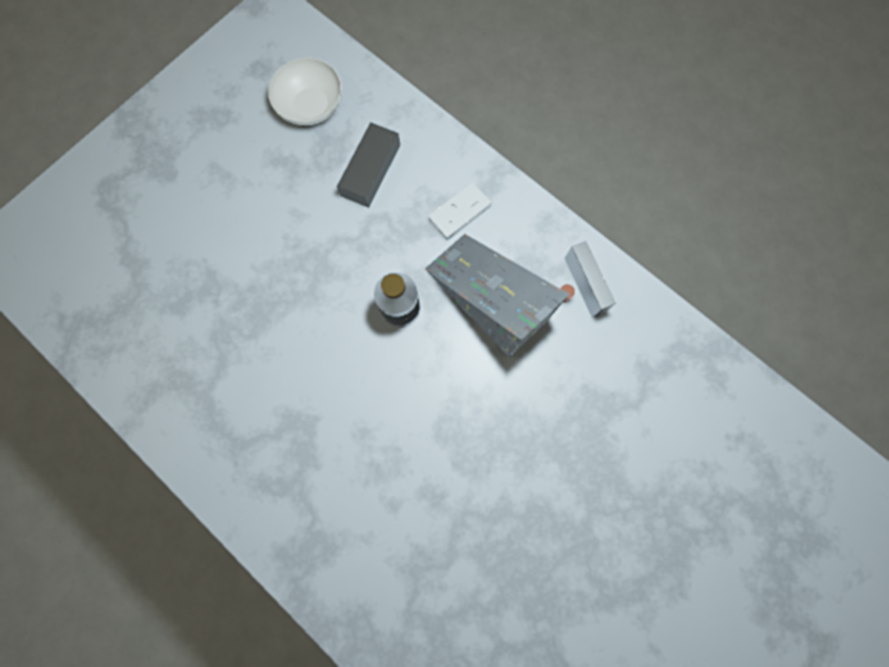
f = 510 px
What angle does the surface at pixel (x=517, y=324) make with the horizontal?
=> 34 degrees.
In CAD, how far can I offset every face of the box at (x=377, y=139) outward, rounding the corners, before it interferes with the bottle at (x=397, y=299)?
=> 13.8 cm.
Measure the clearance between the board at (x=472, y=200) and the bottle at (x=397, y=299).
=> 9.6 cm.
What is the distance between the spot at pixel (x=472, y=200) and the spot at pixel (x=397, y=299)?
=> 22.0 cm.
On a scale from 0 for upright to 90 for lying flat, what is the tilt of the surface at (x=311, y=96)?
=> 90 degrees.
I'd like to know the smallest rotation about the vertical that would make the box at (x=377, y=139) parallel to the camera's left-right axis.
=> 66 degrees.
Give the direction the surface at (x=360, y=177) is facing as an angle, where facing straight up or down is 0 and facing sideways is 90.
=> 0 degrees.
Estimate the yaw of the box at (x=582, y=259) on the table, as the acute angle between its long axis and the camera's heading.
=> 19 degrees.
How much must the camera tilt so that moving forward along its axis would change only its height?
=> 12 degrees.
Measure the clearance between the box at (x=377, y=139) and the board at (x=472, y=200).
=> 9.1 cm.
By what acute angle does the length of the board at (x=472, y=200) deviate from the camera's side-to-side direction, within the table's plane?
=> 40 degrees.
